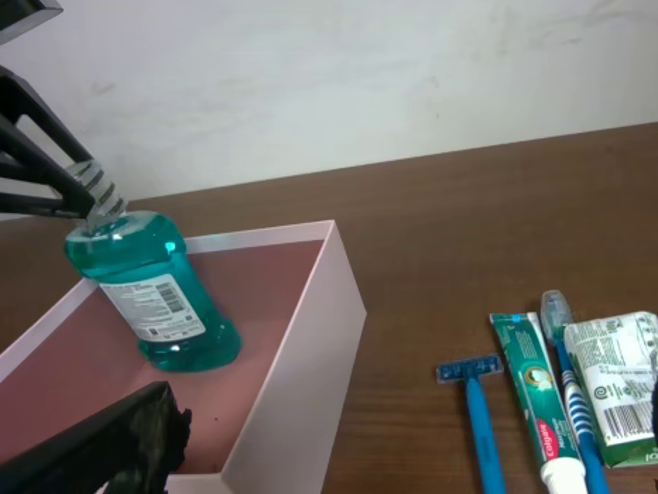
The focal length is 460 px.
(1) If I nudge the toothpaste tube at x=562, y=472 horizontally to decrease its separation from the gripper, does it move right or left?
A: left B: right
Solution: A
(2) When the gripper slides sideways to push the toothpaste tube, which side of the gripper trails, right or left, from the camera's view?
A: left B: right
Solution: A
